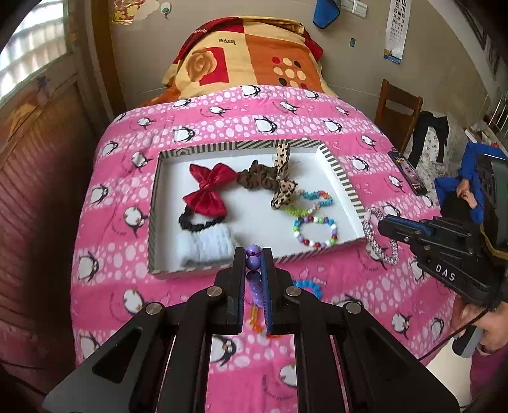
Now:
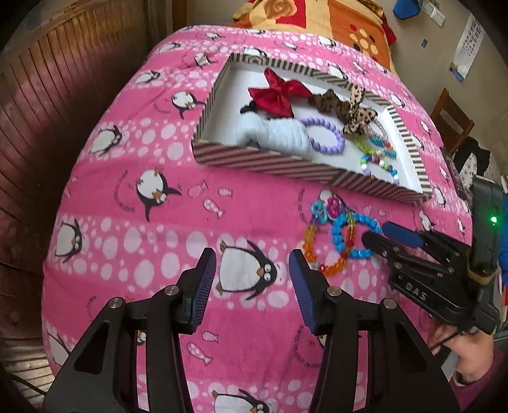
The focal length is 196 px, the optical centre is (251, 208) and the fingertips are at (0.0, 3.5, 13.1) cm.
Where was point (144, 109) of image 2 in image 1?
[106, 232]
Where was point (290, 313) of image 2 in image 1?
[253, 368]
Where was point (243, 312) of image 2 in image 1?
[221, 374]
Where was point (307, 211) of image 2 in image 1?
[248, 296]
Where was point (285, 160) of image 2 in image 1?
[217, 269]
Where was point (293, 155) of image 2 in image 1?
[222, 265]
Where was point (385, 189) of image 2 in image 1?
[318, 251]
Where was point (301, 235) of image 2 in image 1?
[247, 315]
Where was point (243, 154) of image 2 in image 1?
[187, 272]
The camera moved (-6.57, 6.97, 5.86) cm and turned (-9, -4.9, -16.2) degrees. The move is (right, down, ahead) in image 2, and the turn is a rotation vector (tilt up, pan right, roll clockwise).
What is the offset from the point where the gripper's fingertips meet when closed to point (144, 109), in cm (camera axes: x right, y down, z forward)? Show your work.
Match in image 1: (106, 232)
Lens distortion: too large to triangulate
Depth ~ 21.5 cm
Right of the camera ~ -14.6 cm
Down from the camera ~ -13.6 cm
From the fingertips = (right, down, depth) - fingertips = (-14.6, -13.6, 21.5) - (0.0, 3.5, 13.1) = (-14.6, -17.1, 8.4) cm
Is that point where the fingertips would close? no
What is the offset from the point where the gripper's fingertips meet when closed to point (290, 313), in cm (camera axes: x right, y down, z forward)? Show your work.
Match in image 1: (253, 368)
Lens distortion: too large to triangulate
Depth ~ 15.2 cm
Right of the camera ~ 3.4 cm
Down from the camera ~ 9.3 cm
From the fingertips = (right, down, depth) - fingertips = (3.4, 9.3, 15.2) - (0.0, 3.5, 13.1) = (3.4, 5.8, 2.1) cm
Is that point where the fingertips would close? no
